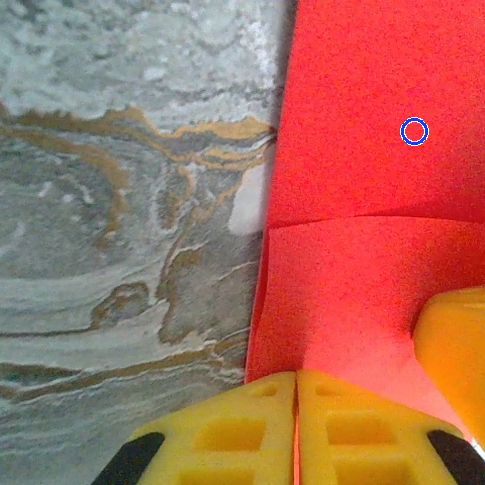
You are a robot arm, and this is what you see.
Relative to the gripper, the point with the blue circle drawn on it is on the right.
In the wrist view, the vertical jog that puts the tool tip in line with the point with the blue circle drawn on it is 0.06 metres up.
